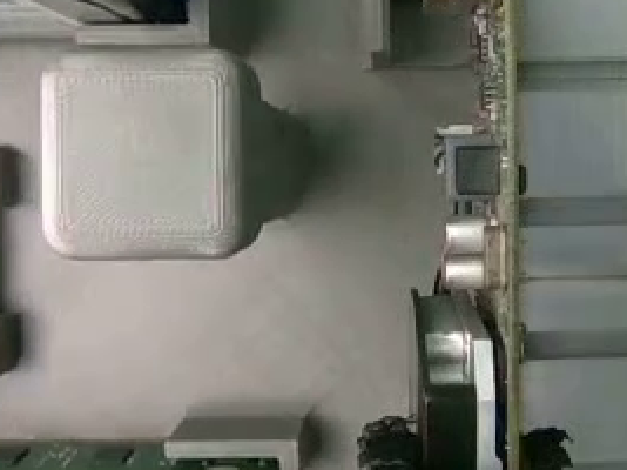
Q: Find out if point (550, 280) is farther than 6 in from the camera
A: yes
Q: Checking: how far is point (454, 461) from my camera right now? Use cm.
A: 13.9 cm, roughly.
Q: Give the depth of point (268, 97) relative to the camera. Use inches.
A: Close to 10.5 in.
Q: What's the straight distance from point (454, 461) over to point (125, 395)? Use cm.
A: Approximately 15.7 cm.
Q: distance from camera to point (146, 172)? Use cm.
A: It's about 12.9 cm away.
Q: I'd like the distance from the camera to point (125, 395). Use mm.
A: I'd estimate 276 mm.
